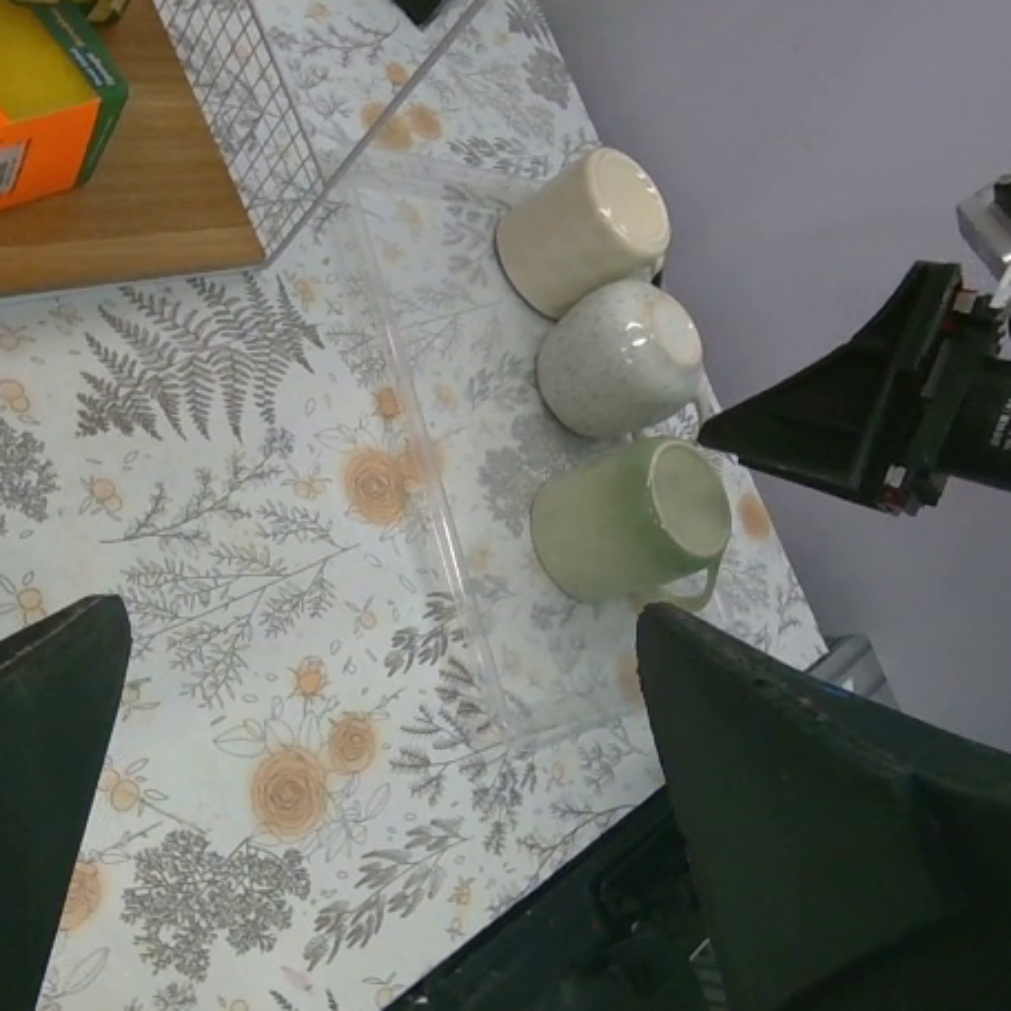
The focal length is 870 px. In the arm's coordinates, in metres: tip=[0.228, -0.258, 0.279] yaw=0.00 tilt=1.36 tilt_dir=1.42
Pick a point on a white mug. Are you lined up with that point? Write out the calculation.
White mug: pixel (619, 362)
Spot straight below the gripper: (6, 780)
Offset right in the image ≈ 0.288 m
Offset up in the image ≈ 0.263 m
Image right, in the arm's axes = (cos(yaw), sin(yaw)) = (cos(0.00), sin(0.00)) = (1.000, 0.000)
Image up, in the arm's axes = (-sin(yaw), cos(yaw)) = (0.000, 1.000)
Move = offset right × image right + offset up × image up = 0.288 × (1.000, 0.000) + 0.263 × (0.000, 1.000) = (0.288, 0.263) m
Target = tip + move = (0.228, -0.258) + (0.288, 0.263) = (0.516, 0.005) m
Distance to move = √(0.288² + 0.263²) = 0.390 m
Lined up (within 0.02 m)? 0.390 ≥ 0.02, so no
